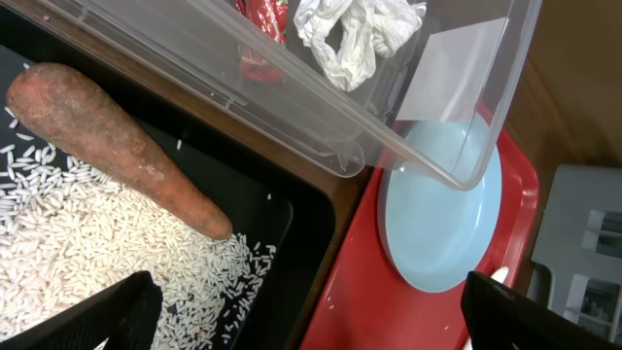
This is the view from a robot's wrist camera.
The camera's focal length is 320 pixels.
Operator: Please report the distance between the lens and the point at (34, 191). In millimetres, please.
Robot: 154
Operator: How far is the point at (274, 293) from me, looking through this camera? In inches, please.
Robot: 9
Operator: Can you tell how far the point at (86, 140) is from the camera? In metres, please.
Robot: 0.14
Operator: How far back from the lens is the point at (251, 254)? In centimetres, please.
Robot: 22
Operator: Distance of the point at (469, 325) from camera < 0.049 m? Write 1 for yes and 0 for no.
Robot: 0
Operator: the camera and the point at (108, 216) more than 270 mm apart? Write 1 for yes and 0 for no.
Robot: 0
